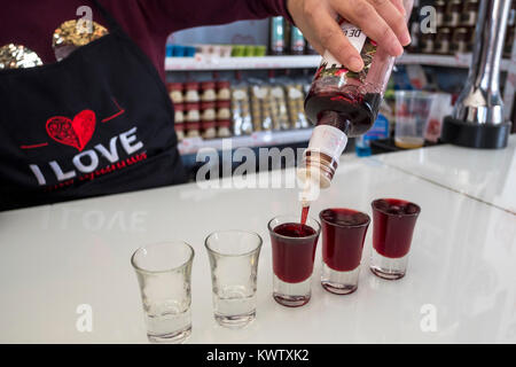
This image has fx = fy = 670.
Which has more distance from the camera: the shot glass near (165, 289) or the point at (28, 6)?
the point at (28, 6)

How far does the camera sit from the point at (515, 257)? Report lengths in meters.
0.536 meters

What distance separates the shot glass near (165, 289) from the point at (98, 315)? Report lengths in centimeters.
6.2 centimeters

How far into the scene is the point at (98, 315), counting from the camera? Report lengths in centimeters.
47.9 centimeters

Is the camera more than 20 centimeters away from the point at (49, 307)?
yep

